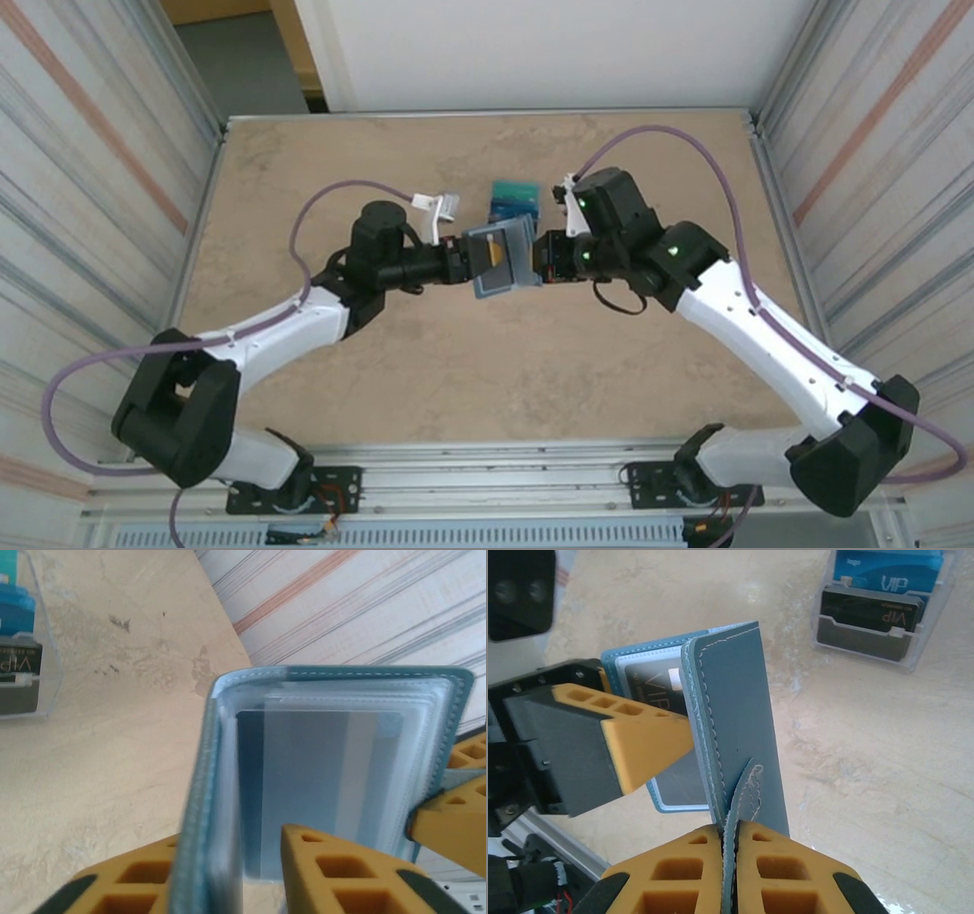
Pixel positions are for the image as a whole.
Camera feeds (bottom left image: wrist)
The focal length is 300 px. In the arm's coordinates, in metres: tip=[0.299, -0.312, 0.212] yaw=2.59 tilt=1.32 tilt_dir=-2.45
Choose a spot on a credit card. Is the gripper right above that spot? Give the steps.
Credit card: at (319, 778)
Going straight down, the gripper lands at: (5, 909)
Offset right in the picture ≈ 0.019 m
Offset up in the picture ≈ 0.023 m
Picture right, in the arm's axes = (cos(yaw), sin(yaw)) = (cos(2.59), sin(2.59)) = (-0.852, 0.524)
Picture up, in the arm's axes = (-sin(yaw), cos(yaw)) = (-0.524, -0.852)
Move = offset right * picture right + offset up * picture up = 0.019 * (-0.852, 0.524) + 0.023 * (-0.524, -0.852) = (-0.028, -0.010) m
Target = tip + move = (0.299, -0.312) + (-0.028, -0.010) = (0.271, -0.322) m
Length of the move = sqrt((-0.028)^2 + (-0.010)^2) = 0.030 m
Lined up (within 0.02 m)? 0.030 >= 0.02, so no
